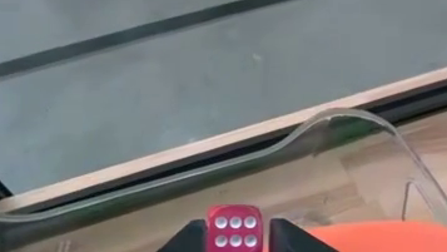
- Sideways adjustment for the small pink die at (x=234, y=232)? (in cm)
= 0.2 left
- Give the up/down error between the gripper's forward axis and the small pink die at (x=234, y=232), measured in the wrist camera view. (in cm)
= 0.3 up
